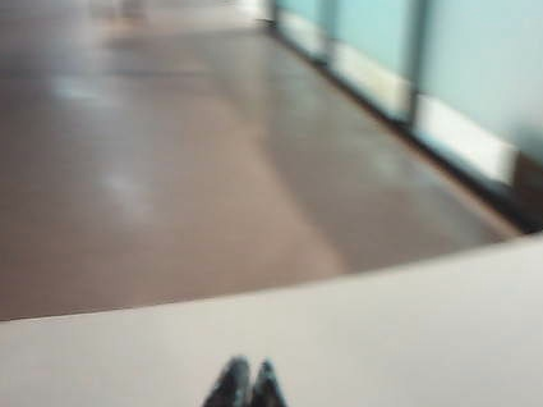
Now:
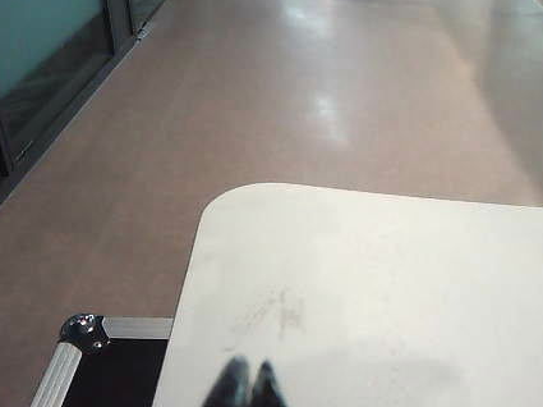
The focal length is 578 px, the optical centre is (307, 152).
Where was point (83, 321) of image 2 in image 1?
out of view
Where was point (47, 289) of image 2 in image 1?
out of view
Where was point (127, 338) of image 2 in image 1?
out of view
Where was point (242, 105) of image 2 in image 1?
[15, 202]
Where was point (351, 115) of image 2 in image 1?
[141, 195]
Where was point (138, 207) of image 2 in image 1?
out of view
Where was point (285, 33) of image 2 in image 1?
[57, 117]
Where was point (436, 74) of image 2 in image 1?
[220, 142]
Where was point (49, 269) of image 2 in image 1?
out of view
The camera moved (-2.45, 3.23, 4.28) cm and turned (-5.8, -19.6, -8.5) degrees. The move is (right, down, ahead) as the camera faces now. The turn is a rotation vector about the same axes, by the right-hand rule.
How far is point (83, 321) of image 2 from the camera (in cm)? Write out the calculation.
Match in image 1: out of view, so can't triangulate
Estimated depth ≈ 55.5 cm
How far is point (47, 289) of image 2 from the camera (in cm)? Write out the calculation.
Match in image 1: out of view, so can't triangulate
Estimated depth ≈ 117.3 cm
